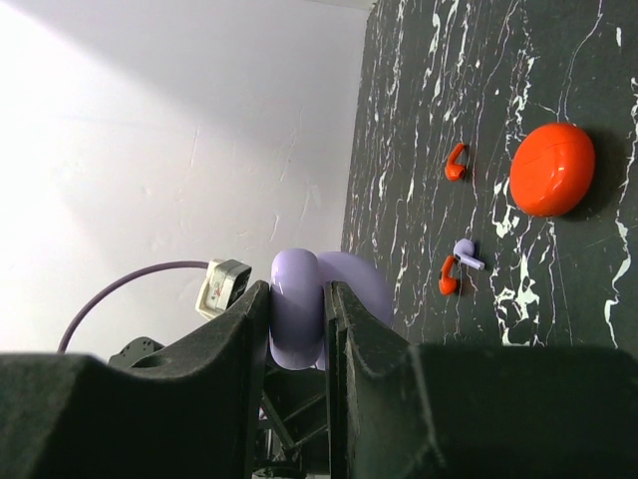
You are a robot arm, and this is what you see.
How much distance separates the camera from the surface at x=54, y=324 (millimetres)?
802 mm

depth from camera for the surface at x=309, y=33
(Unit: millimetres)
807 mm

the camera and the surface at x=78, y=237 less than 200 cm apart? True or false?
True

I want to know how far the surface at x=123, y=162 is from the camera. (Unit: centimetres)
78.9 cm

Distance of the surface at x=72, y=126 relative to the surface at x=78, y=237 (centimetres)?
22.0 cm

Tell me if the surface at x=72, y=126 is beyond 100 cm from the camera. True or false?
False

